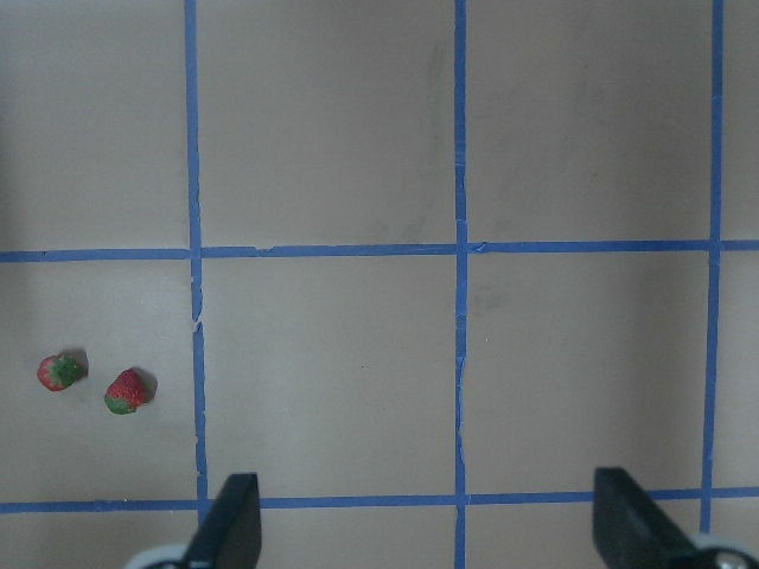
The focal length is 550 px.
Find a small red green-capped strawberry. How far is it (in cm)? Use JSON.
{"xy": [59, 370], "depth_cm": 48.4}
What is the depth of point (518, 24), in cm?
49.4
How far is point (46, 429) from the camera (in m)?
0.513
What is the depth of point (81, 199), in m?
0.498
